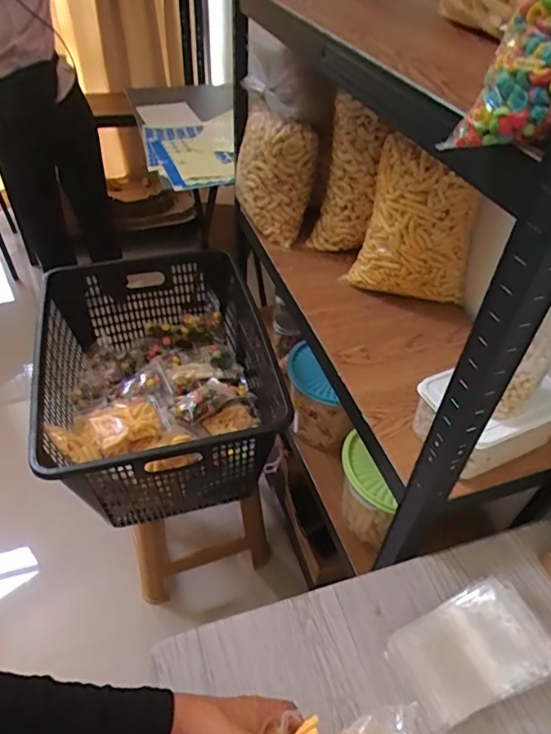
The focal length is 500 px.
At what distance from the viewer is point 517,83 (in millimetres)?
368

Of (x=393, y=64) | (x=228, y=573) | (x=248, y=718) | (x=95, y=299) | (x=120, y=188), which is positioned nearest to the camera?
(x=248, y=718)

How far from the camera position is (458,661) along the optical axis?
1.979 ft

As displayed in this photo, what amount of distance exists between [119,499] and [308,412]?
42.1 centimetres

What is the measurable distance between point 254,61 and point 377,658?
1.112m

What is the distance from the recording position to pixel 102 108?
6.719 feet

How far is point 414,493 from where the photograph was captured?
675mm

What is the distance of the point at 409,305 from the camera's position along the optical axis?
978 millimetres

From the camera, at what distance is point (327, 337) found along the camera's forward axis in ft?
2.944

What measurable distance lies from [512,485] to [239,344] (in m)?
0.857

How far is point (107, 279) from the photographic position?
46.85 inches

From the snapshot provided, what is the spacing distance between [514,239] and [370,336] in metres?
0.501

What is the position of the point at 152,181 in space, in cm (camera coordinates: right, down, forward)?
(-63.2, -95.2, 258.5)

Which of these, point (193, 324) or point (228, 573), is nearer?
point (193, 324)

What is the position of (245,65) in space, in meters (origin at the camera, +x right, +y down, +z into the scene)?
(-0.063, -0.633, 1.057)

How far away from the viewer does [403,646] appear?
0.611 meters

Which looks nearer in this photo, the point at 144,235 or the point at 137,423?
the point at 137,423

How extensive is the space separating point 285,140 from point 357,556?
32.78 inches

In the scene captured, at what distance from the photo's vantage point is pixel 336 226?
1069 millimetres

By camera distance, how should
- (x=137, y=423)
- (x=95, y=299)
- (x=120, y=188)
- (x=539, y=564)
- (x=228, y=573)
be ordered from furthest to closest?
(x=120, y=188)
(x=228, y=573)
(x=95, y=299)
(x=137, y=423)
(x=539, y=564)

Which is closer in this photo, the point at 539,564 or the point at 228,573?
the point at 539,564

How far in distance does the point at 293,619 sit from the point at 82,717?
288 millimetres

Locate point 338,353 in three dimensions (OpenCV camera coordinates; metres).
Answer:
(0.110, -0.023, 0.876)
